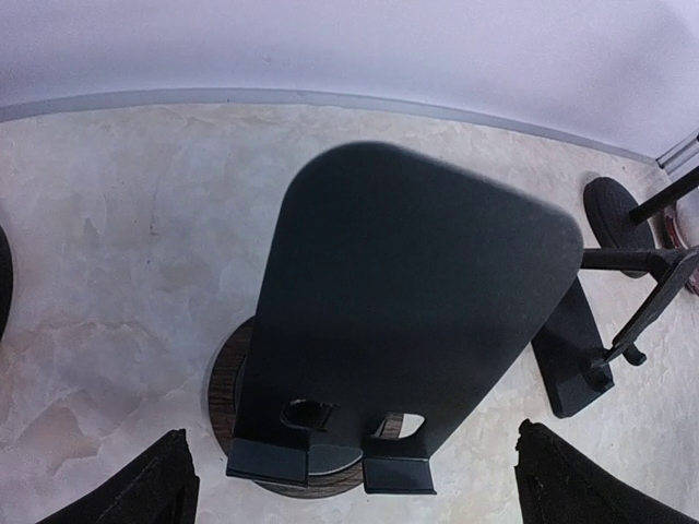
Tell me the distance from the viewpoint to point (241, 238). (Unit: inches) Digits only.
7.7
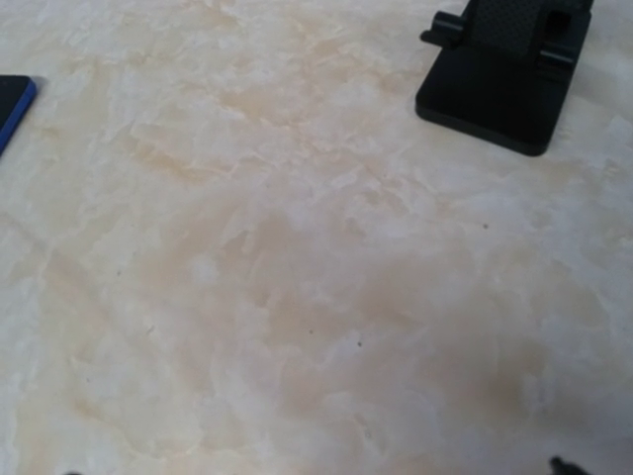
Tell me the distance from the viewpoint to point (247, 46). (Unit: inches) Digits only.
11.7
